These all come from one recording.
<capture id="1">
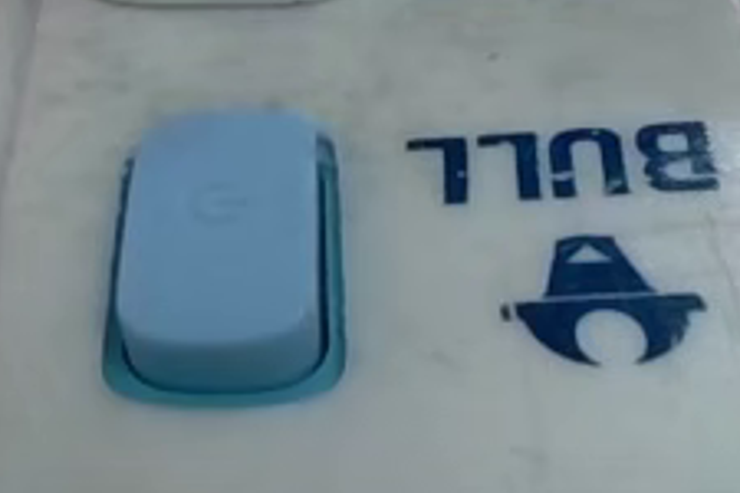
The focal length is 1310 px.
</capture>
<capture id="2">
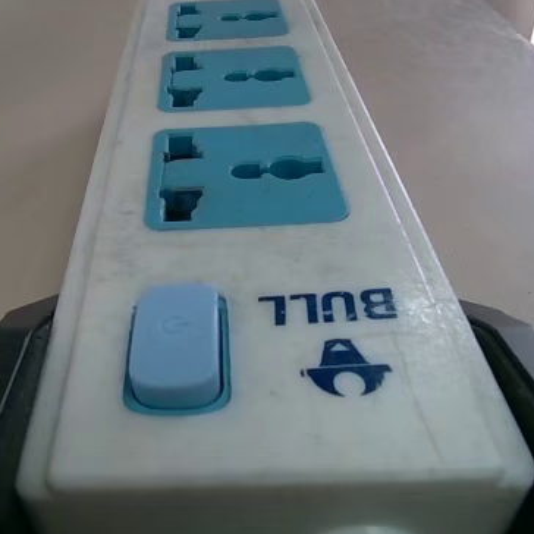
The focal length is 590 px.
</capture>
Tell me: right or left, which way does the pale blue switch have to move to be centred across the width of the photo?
right
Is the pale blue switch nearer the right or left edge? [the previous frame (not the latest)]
left
